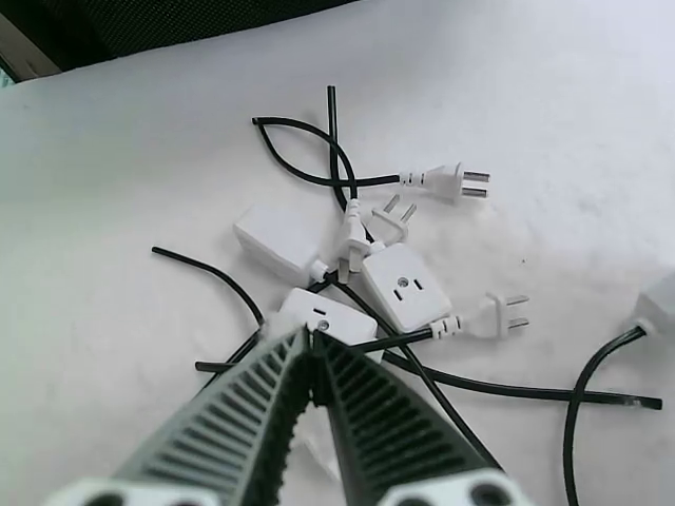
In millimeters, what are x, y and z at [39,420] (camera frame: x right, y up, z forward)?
(-137, -82, 228)

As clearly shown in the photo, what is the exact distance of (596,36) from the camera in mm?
305

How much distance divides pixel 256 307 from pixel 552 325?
14.2cm

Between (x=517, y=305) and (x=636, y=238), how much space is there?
0.073m

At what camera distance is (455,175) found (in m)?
0.265

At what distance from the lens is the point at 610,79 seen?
0.945 ft

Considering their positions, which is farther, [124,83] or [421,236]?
[124,83]

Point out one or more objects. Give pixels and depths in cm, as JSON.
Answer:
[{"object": "face-up socket", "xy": [406, 287], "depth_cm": 22.8}, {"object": "white socket block", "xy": [327, 314], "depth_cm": 22.3}, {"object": "plain-sided block", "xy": [272, 240], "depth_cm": 24.1}]

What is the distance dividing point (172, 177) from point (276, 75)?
95 millimetres

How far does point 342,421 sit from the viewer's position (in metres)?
0.104

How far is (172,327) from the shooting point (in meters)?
0.242

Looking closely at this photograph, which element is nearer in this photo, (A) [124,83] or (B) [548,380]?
(B) [548,380]

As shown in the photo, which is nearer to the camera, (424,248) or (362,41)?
(424,248)

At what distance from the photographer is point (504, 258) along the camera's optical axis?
243 millimetres

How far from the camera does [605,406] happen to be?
8.32 inches

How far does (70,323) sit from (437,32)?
280mm

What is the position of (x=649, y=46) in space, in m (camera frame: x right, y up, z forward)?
(0.200, 0.125, 0.298)

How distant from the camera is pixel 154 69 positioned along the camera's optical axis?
0.319m
